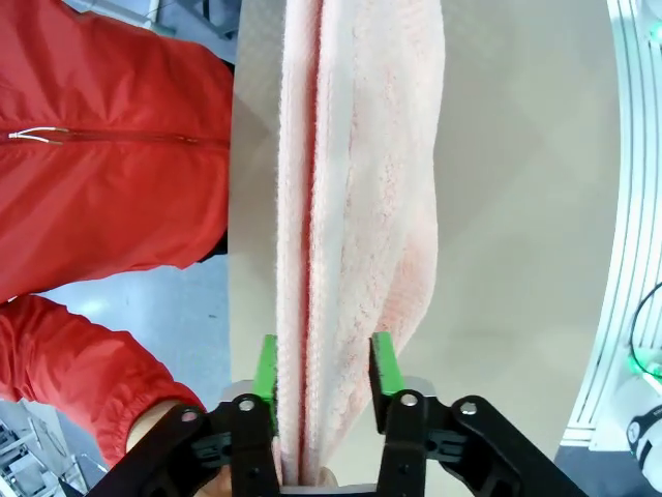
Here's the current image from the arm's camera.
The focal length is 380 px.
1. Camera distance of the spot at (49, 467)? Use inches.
about 107.3 in
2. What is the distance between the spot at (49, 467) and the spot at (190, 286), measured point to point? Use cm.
about 328.7 cm
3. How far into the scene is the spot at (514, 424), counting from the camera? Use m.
about 0.506 m
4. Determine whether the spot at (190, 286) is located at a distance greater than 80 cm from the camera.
yes
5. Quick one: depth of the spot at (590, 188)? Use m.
about 0.423 m
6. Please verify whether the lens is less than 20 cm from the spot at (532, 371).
no
